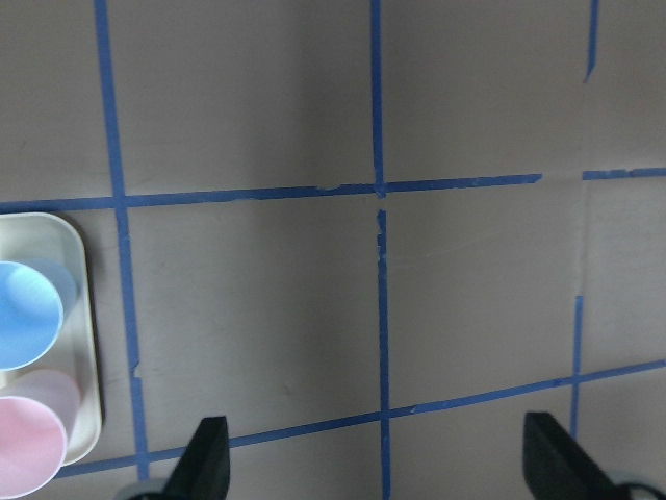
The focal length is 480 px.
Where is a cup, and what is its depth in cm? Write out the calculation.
Position in the image: (37, 289)
Opposite edges: (38, 258), (38, 358)
Size in pixels = 358 - 258 = 100 px
True size: about 7.2 cm
Distance from the camera = focal length * true size / size in pixels = 480 * 7.2 / 100 = 34.6 cm
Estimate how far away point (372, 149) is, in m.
0.484
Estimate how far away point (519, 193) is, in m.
0.524
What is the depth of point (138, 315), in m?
0.394
